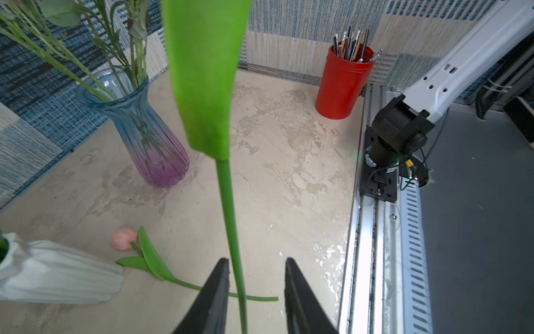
**After a horizontal flip of this photo, the gripper would be on which side of the white vase: right or left?**
left

**If you pull the white vase toward the centre of the photo, on which side of it are you, right or left?**
right

